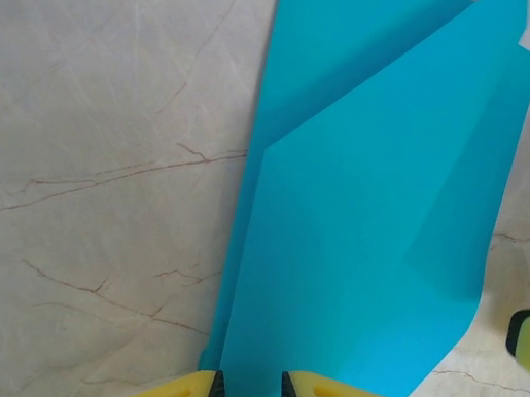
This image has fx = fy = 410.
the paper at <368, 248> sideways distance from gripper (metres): right by 0.03
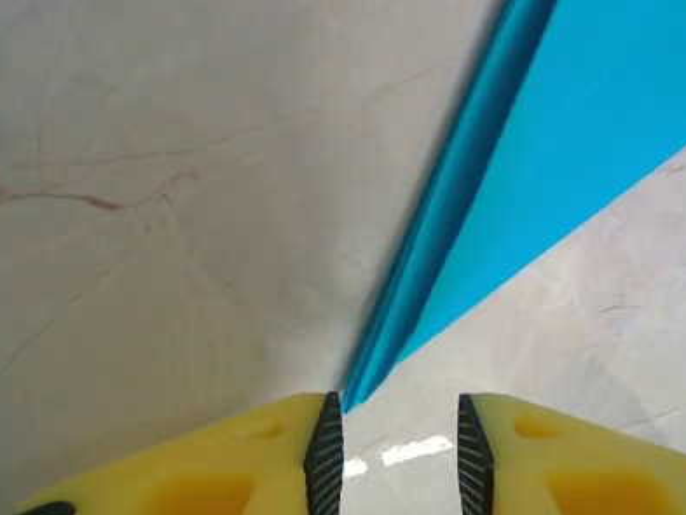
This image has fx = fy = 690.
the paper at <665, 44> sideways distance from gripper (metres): right by 0.05
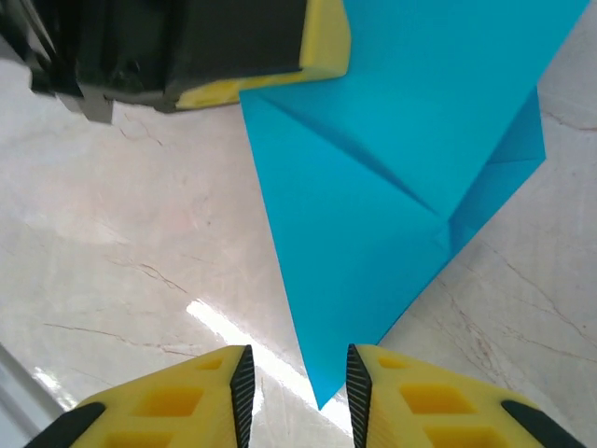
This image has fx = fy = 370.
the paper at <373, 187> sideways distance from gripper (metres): right by 0.03
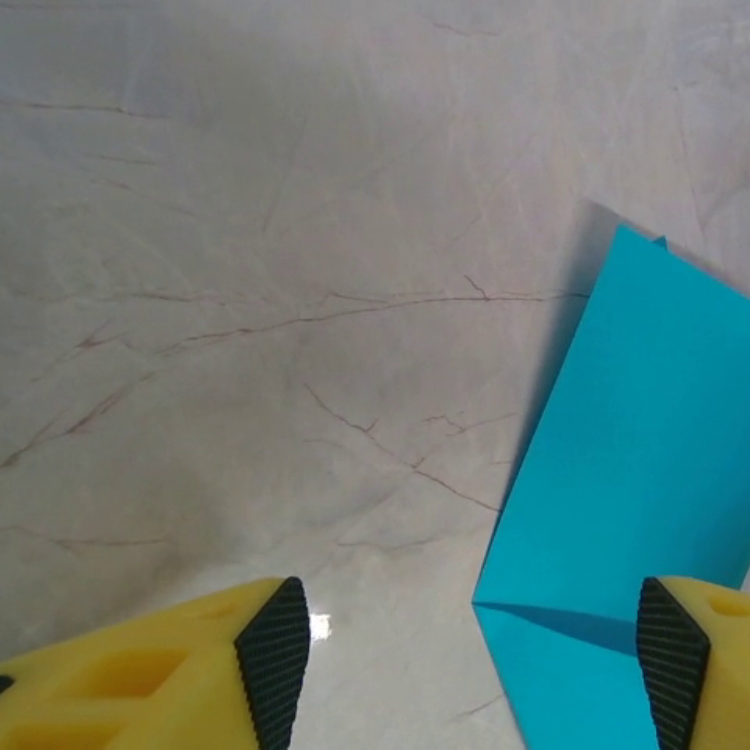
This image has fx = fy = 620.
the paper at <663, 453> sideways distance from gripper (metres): right by 0.06
